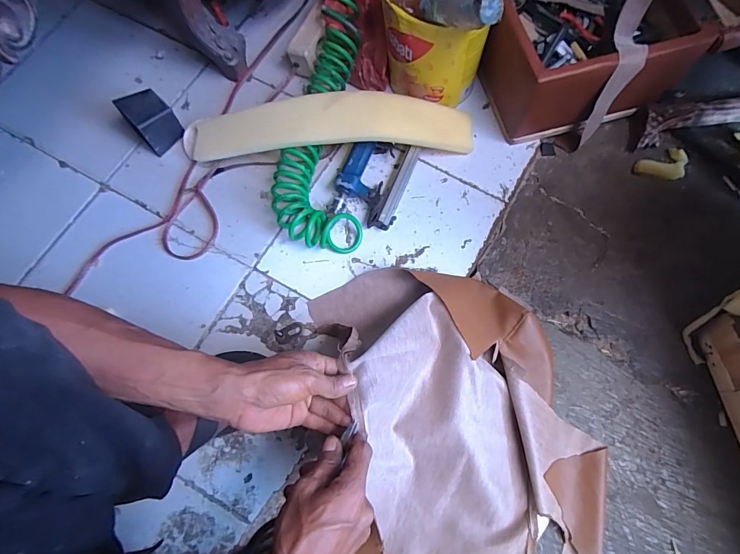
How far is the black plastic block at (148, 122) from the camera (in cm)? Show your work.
Endpoints: (122, 96), (168, 151)
Physical size ~ 11.6 cm
Size in the image = sqrt((168 - 122)**2 + (151 - 96)**2) = 72 px
Focal length ~ 410 px
Distance = focal length * physical size / size in the image = 410 * 11.6 / 72 = 66.1 cm
